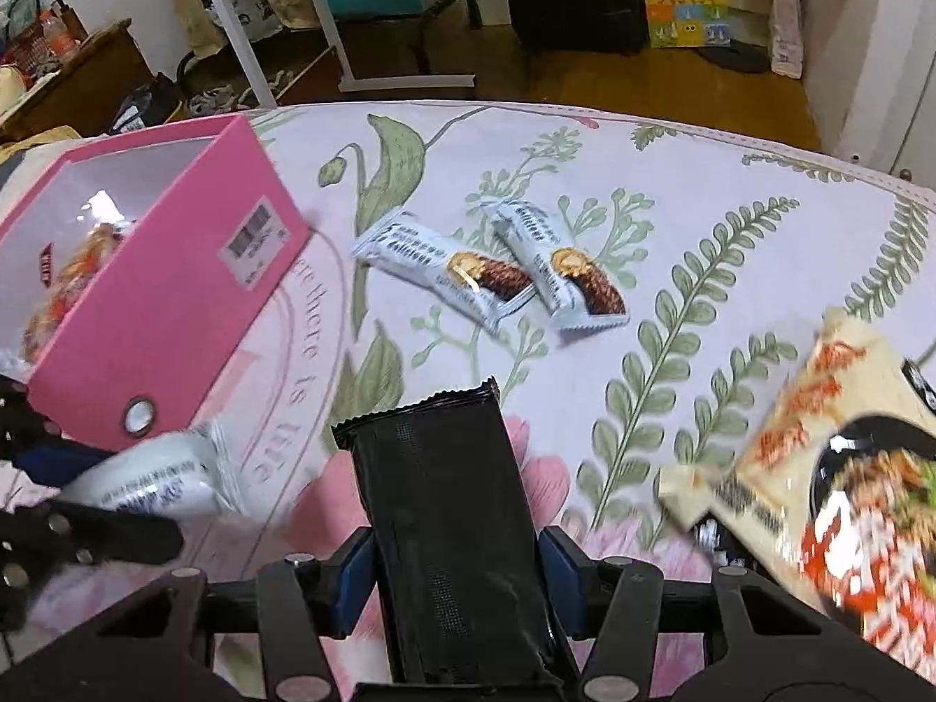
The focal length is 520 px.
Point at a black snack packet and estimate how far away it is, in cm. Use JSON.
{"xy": [449, 531], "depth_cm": 14.4}
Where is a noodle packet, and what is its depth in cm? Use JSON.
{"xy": [883, 496], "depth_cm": 14.3}
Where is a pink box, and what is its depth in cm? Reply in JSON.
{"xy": [183, 300], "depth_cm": 24.9}
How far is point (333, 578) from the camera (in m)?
0.107
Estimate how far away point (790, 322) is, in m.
0.227
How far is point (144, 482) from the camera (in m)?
0.145
